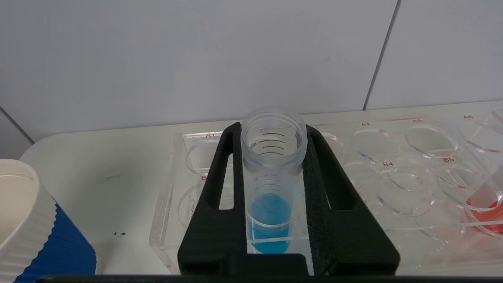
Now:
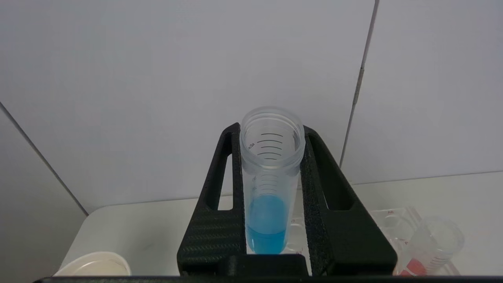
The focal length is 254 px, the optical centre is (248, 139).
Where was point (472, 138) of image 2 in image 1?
out of view
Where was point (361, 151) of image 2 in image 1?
[405, 54]
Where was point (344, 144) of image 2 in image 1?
[383, 40]
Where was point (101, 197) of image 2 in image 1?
[49, 121]
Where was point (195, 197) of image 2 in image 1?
[175, 125]
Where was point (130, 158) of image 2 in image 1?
[76, 57]
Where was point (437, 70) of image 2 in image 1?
out of view
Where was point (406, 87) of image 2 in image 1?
out of view
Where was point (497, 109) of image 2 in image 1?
out of view
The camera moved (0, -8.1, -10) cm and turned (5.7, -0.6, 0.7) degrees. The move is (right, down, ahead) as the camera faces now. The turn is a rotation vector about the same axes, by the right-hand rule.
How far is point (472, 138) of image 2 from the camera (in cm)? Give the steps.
Same point in image 1: out of view, so can't triangulate
Depth ≈ 36.1 cm
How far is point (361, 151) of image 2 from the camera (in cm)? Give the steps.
Same point in image 1: (405, 54)
Lens distortion: small
Without the rotation = (405, 54) rotated by (-5.7, 0.6, -0.7) degrees = (403, 79)
Shift in y = 79 - 151 = -72 px
Pixels from centre = 79 - 139 = -60 px
Depth = (focal length * move down - pixels from centre * move ahead) / shift = (254 * (-8.1) - (-60) * (-10)) / (-72) = (-2057.4 - 600) / (-72) = -2657.4 / (-72) = 36.9 cm
